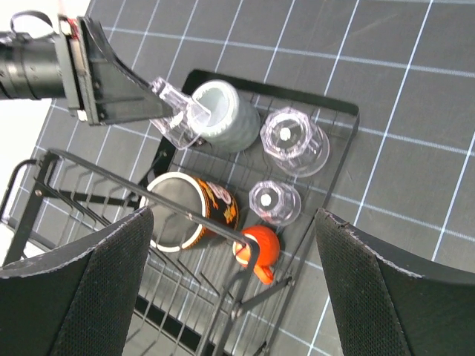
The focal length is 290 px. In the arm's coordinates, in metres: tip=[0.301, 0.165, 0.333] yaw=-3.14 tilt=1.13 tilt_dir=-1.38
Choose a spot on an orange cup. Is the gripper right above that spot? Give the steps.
Orange cup: pixel (261, 233)
Spot straight below the gripper: (315, 232)
Gap right in the picture ≈ -0.065 m
Gap up in the picture ≈ -0.004 m
Picture right, in the arm's axes = (cos(yaw), sin(yaw)) = (cos(-3.14), sin(-3.14)) = (-1.000, -0.002)
Picture up, in the arm's axes = (-sin(yaw), cos(yaw)) = (0.002, -1.000)
Move = gap right × picture right + gap up × picture up = -0.065 × (-1.000, -0.002) + (-0.004) × (0.002, -1.000) = (0.065, 0.004) m
New position = tip + move = (0.301, 0.165) + (0.065, 0.004) = (0.366, 0.169) m
Length of the move = √(0.065² + 0.004²) = 0.065 m
Lined up (within 0.02 m)? 0.065 ≥ 0.02, so no
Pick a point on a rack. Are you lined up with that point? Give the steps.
Rack: pixel (202, 304)
Spot straight below the gripper: (315, 232)
Gap right in the picture ≈ -0.190 m
Gap up in the picture ≈ -0.118 m
Picture right, in the arm's axes = (cos(yaw), sin(yaw)) = (cos(-3.14), sin(-3.14)) = (-1.000, -0.002)
Picture up, in the arm's axes = (-sin(yaw), cos(yaw)) = (0.002, -1.000)
Move = gap right × picture right + gap up × picture up = -0.190 × (-1.000, -0.002) + (-0.118) × (0.002, -1.000) = (0.190, 0.118) m
New position = tip + move = (0.301, 0.165) + (0.190, 0.118) = (0.491, 0.283) m
Length of the move = √(0.190² + 0.118²) = 0.224 m
Lined up (within 0.02 m)? 0.224 ≥ 0.02, so no
